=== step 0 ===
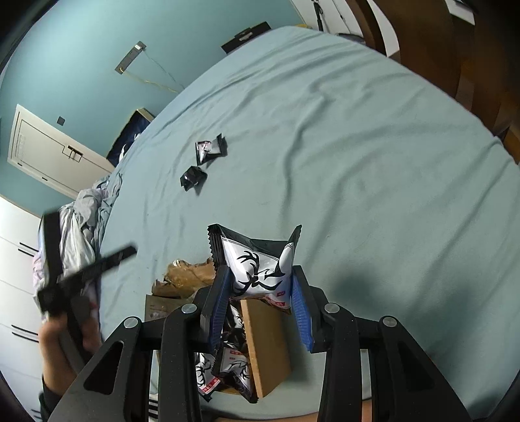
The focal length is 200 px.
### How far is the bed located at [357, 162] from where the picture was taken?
225 mm.

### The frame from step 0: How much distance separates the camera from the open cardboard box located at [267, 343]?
156 mm.

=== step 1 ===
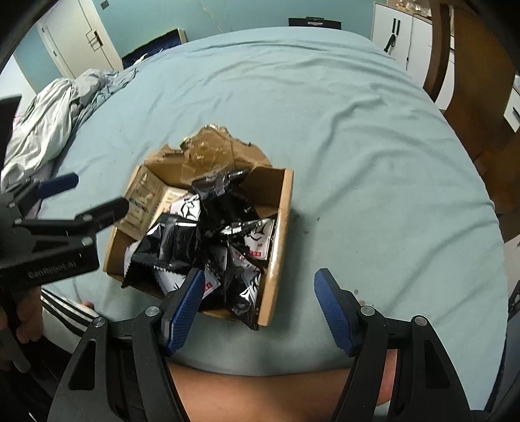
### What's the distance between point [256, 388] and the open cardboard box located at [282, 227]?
159 mm.

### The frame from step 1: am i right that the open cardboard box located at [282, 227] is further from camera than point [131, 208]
No.

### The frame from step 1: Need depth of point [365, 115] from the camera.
265 mm.

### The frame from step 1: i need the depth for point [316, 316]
172 mm.

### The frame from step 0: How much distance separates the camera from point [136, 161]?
728 mm.

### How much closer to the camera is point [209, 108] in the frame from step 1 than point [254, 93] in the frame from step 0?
83 mm.

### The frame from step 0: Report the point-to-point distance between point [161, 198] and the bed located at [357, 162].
437 mm.

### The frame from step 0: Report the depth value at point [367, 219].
199 mm.

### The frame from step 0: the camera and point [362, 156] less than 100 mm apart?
No.

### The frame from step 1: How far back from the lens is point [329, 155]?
240 mm.

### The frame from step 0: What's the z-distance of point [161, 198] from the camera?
456 mm.

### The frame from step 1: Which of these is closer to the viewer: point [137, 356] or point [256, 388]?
Point [137, 356].

